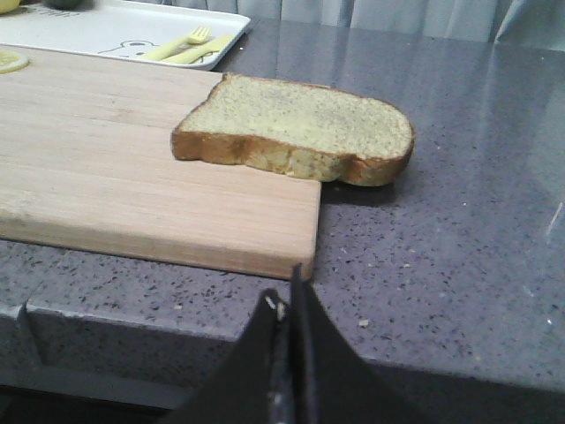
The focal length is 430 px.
pixel (85,262) range from camera ... 20.5 cm.
line length pixel (485,403) to pixel (35,204) ... 21.9 cm.
pixel (146,342) depth value ... 18.1 cm.
pixel (254,401) depth from viewpoint ... 6.6 cm.
